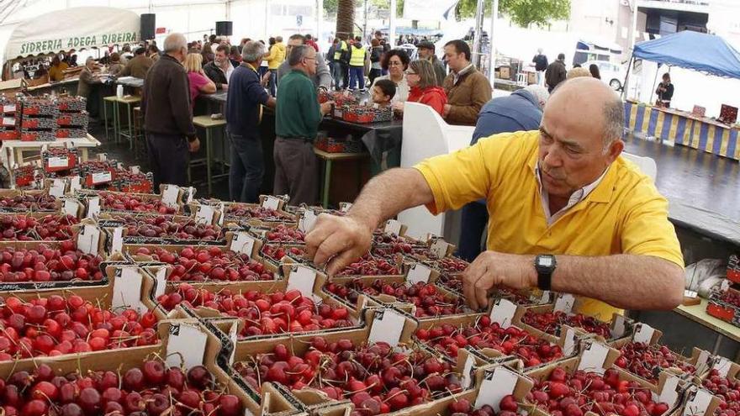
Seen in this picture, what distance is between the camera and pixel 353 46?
19766mm

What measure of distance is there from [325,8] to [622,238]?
62257 millimetres

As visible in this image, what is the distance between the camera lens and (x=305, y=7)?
29.9 metres

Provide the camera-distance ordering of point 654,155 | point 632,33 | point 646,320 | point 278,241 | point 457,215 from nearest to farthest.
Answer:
1. point 278,241
2. point 646,320
3. point 457,215
4. point 654,155
5. point 632,33

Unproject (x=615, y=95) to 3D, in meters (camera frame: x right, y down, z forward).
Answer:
(0.90, -0.41, 2.39)

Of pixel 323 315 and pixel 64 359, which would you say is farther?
pixel 323 315

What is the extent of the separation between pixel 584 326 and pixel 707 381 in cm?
51

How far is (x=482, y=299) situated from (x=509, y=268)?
205 millimetres

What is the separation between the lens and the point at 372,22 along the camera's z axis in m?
53.1

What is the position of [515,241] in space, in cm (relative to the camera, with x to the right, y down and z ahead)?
(64, 15, 286)

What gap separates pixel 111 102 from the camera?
43.0 ft

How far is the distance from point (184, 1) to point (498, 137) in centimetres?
1695

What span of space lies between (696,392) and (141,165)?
9455 mm

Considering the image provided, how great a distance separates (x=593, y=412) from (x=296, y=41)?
29.5ft

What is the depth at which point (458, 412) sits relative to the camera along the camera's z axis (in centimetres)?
173

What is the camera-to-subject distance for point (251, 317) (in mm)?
2197

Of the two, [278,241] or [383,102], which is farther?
[383,102]

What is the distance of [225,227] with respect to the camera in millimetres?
3195

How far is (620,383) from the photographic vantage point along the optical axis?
7.50ft

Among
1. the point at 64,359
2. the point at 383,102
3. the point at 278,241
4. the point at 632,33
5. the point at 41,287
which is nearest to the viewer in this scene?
the point at 64,359

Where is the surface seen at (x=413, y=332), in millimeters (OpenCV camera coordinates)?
(148, 424, 2223)

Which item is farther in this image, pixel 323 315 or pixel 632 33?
pixel 632 33

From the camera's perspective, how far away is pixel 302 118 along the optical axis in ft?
22.3
